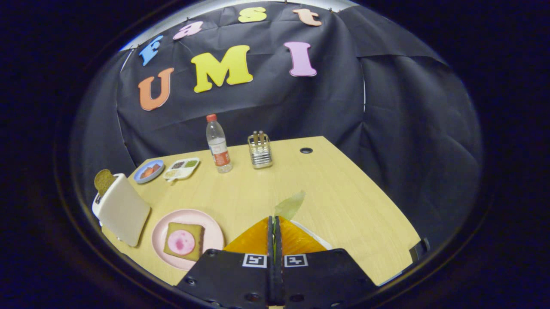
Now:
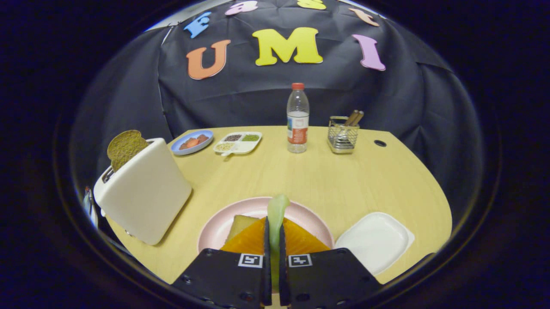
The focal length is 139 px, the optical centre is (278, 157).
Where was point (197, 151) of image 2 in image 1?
[153, 179]
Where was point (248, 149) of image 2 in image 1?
[187, 174]
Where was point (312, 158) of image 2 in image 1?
[235, 175]
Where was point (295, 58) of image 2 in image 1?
[228, 80]
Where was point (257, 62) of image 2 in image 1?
[195, 90]
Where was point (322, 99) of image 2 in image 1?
[257, 115]
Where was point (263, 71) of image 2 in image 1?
[201, 98]
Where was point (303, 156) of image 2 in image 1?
[228, 175]
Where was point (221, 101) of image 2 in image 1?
[170, 129]
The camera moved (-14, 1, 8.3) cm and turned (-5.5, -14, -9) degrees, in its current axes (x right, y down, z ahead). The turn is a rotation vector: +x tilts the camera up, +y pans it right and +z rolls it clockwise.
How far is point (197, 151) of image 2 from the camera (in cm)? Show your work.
In image 1: (153, 179)
Lens distortion: too large to triangulate
Depth by eye ~ 47.2 cm
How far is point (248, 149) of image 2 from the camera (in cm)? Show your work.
In image 1: (187, 174)
Lens distortion: too large to triangulate
Depth by eye ~ 43.7 cm
